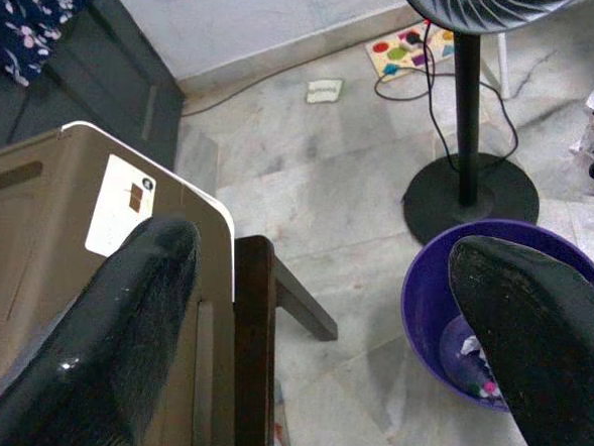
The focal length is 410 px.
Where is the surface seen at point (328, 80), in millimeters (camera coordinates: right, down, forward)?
(97, -446, 1282)

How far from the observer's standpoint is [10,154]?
0.362 m

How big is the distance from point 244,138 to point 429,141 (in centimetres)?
55.2

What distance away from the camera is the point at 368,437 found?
2.601 feet

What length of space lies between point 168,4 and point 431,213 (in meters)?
0.964

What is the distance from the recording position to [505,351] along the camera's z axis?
0.081m

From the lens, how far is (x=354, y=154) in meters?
1.116

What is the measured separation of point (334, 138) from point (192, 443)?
0.955 metres

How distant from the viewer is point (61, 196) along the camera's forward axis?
314 millimetres

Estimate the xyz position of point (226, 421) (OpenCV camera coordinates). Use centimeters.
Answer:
(-6.3, 17.7, 36.7)

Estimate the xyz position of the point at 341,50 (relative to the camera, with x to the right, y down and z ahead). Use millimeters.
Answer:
(143, -558, 1330)

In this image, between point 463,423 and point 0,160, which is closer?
point 0,160

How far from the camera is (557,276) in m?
0.071

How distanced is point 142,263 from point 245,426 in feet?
1.453

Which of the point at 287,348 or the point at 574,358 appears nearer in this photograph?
the point at 574,358

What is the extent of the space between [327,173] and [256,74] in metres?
0.504

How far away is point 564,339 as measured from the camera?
6.4cm

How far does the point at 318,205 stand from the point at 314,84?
44.9 centimetres

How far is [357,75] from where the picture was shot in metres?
1.258

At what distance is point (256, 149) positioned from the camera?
1241mm

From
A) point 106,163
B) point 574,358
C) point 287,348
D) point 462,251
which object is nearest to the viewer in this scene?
point 574,358

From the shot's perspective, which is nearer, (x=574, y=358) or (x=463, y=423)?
(x=574, y=358)

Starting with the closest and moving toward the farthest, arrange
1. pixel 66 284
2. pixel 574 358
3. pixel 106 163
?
pixel 574 358, pixel 66 284, pixel 106 163
